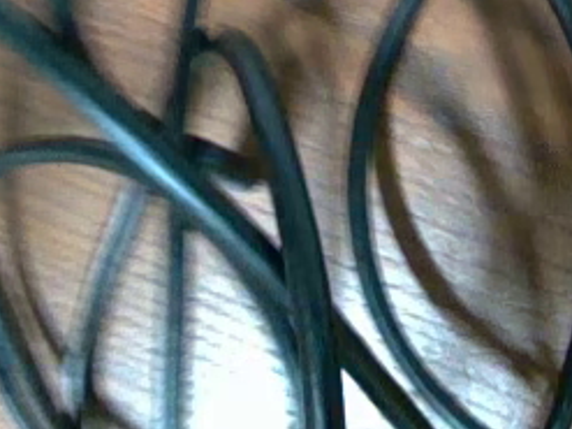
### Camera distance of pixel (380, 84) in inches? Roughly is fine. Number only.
6

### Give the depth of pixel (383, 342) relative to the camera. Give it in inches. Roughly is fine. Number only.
6

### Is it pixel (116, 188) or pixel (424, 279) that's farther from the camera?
pixel (116, 188)

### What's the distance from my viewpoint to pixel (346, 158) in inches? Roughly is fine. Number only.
6

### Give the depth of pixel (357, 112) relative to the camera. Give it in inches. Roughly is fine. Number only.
6

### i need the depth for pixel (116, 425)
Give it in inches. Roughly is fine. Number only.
7

